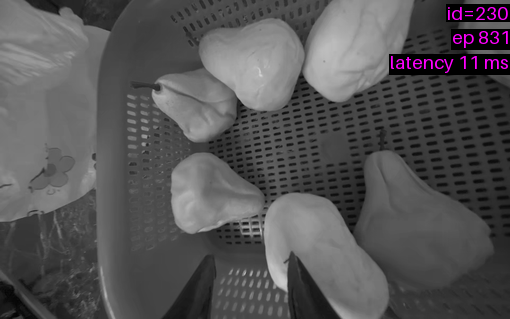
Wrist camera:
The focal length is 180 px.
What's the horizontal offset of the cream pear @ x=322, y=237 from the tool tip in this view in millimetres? I need to move sideways to line up with the cream pear @ x=322, y=237, and the move is 45 mm right.
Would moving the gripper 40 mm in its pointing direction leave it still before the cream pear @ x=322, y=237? nope
